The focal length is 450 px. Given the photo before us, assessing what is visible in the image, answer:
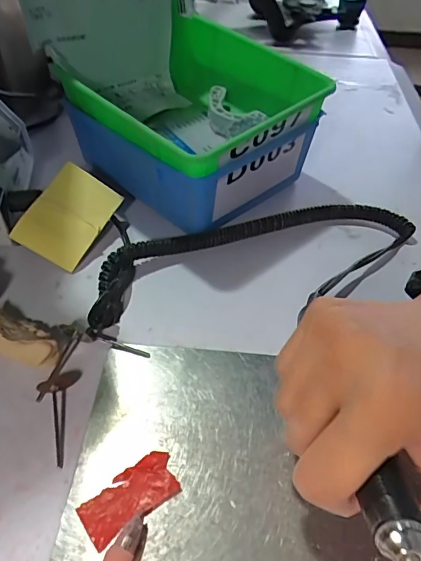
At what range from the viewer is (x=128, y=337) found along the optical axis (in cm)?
28.8

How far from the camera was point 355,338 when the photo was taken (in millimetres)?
172

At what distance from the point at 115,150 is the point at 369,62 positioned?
432mm

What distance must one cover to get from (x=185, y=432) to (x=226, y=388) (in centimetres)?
3.5

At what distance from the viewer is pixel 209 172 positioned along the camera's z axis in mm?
299

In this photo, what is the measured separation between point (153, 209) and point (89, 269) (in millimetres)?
76

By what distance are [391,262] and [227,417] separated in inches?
7.21

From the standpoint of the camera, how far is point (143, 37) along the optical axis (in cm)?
38.0

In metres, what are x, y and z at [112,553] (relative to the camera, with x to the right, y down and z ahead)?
(-0.042, 0.118, 0.196)

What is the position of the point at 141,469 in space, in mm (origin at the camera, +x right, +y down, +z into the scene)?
(-34, 94, 228)

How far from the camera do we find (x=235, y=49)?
0.379 m

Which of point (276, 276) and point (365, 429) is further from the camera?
point (276, 276)

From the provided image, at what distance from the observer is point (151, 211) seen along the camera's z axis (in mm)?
369

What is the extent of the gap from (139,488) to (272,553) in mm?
68

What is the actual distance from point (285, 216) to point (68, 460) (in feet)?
0.763

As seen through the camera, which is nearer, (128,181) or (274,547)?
(274,547)

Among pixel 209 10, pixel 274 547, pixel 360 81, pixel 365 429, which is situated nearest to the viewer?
pixel 365 429

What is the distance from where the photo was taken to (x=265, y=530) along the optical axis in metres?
0.213

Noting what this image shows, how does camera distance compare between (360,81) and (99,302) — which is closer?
(99,302)

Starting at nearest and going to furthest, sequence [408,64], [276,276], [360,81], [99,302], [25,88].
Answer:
1. [99,302]
2. [276,276]
3. [25,88]
4. [360,81]
5. [408,64]

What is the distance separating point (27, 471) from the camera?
230 millimetres

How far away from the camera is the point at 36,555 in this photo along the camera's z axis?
0.205m

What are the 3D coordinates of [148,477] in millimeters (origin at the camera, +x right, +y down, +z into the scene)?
(-31, 98, 225)
